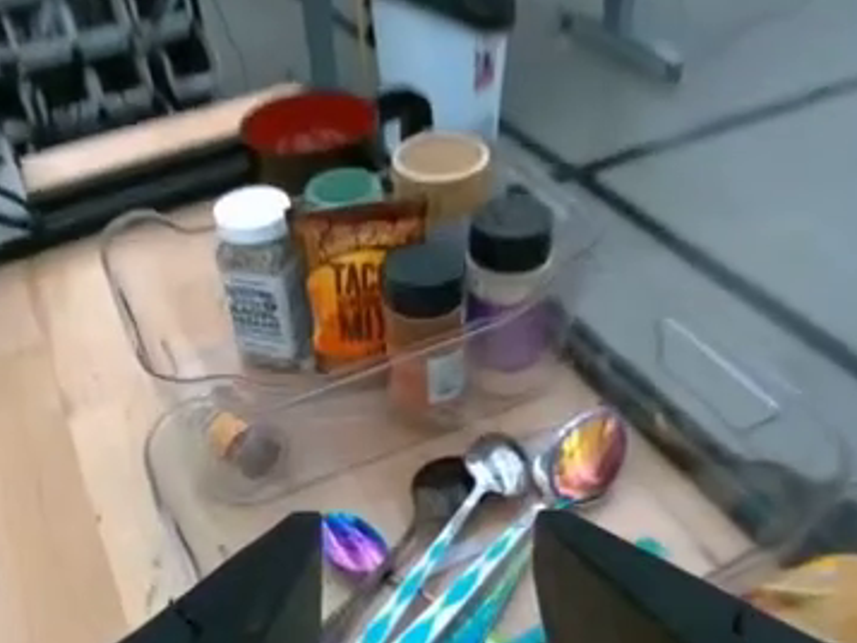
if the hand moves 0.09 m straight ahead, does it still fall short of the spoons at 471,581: Yes.
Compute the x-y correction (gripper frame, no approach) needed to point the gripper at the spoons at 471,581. Right: 0.047 m, down: 0.156 m.
